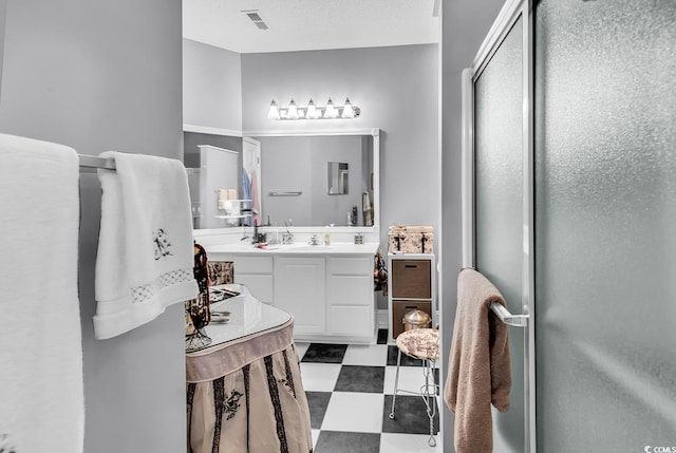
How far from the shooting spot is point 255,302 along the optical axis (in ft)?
5.76

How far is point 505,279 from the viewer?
1225 millimetres

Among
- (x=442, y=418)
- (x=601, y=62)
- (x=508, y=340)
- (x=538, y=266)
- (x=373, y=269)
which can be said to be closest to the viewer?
(x=601, y=62)

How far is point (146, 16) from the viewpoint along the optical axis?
0.91 metres

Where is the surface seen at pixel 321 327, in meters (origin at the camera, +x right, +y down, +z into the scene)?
(-0.13, 0.83, 3.38)

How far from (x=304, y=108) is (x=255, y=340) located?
3002 mm

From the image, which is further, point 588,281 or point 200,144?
point 200,144

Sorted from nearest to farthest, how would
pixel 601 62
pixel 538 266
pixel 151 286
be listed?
pixel 601 62, pixel 151 286, pixel 538 266

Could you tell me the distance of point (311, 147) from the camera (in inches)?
154

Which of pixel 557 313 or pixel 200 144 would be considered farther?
pixel 200 144

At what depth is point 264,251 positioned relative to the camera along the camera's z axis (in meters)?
3.38

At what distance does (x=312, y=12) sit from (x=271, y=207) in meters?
1.73

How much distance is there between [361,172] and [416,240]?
86 centimetres

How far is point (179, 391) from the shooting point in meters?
1.06

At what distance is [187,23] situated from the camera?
3.40m

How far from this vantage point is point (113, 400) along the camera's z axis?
0.83m

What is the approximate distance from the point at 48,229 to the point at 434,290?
10.3 feet

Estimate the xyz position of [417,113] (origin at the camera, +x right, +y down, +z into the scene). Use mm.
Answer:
(741, -1050, 3816)

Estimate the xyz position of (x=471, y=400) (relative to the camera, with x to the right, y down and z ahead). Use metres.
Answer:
(0.35, 0.45, 1.07)

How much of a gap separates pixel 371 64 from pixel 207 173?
1.82m

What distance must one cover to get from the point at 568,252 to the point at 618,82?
12.5 inches

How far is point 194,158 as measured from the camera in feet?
12.0

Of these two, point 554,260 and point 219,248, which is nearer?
point 554,260
